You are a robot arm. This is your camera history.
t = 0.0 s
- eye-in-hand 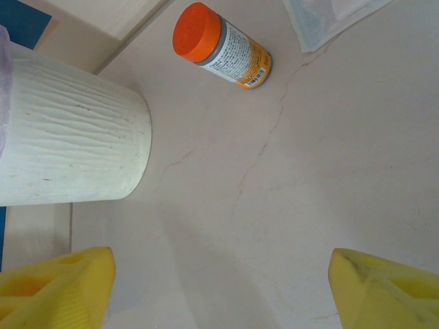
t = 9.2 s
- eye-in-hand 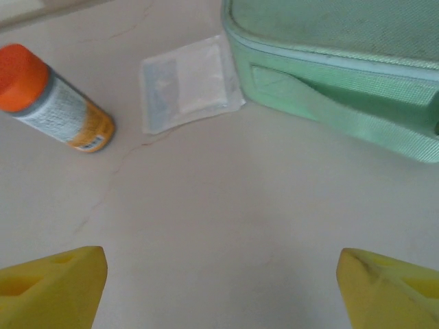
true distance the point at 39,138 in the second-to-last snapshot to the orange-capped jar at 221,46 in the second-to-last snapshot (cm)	25.4
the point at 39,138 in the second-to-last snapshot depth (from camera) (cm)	33.5
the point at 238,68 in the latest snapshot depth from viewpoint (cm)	21.9
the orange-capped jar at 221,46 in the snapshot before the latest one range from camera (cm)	25.6
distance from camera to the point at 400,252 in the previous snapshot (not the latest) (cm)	21.4
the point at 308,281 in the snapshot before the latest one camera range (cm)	26.1
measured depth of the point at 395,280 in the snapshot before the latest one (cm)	7.0
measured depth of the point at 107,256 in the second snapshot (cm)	24.6
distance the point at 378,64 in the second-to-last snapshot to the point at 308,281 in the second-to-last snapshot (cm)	21.2
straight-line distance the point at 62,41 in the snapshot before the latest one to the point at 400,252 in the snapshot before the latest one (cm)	71.6
